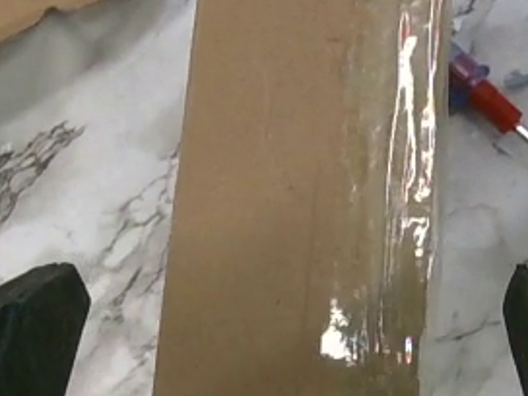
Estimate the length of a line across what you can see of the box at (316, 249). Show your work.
Real span ≈ 6.1 cm
Opposite edges: (171, 238), (434, 259)
Apparent span = √((434 - 171)² + (259 - 238)²) = 264 px
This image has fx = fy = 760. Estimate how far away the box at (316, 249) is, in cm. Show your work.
Depth = focal length · real span / apparent span = 760 · 6.1 / 264 = 17.6 cm
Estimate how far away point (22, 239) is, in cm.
35.9
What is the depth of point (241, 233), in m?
0.175
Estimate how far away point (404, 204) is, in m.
0.176
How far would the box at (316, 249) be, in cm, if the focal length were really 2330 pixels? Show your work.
Depth = focal length · real span / apparent span = 2330 · 6.1 / 264 = 53.8 cm
